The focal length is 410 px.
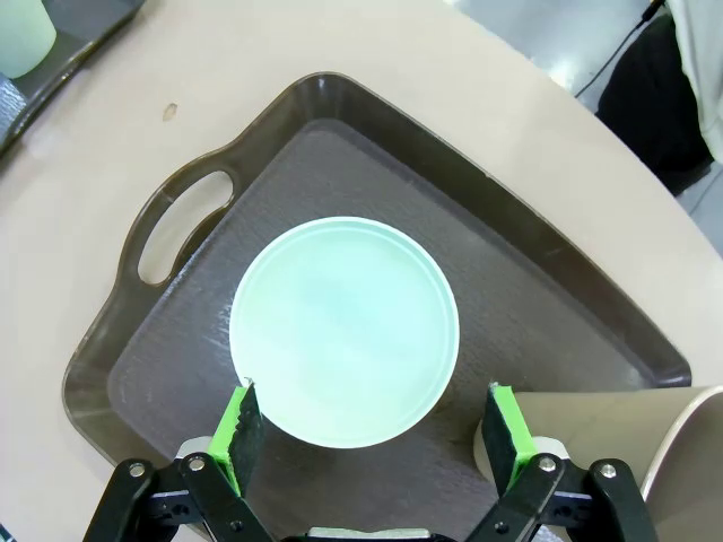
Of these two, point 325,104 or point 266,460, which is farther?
point 325,104

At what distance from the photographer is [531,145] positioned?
293 millimetres

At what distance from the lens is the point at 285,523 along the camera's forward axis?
22.2cm

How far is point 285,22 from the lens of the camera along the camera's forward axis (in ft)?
0.925

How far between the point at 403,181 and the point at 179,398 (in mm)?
201

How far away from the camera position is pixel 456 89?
0.956 ft

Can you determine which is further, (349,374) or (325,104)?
(325,104)

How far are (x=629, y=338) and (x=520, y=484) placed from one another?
25.0 cm

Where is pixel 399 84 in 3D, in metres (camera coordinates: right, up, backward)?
(0.025, 0.148, -0.285)

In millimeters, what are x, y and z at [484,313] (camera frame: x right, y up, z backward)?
(77, -21, -260)

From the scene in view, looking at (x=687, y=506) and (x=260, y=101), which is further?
(x=260, y=101)

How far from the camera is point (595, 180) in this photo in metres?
0.298

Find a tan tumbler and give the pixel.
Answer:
(678, 453)

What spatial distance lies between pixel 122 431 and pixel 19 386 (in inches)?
3.89

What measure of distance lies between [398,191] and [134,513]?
0.235 m

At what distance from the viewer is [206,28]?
0.893 ft

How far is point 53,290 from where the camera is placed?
0.227 metres

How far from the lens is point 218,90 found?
265 millimetres
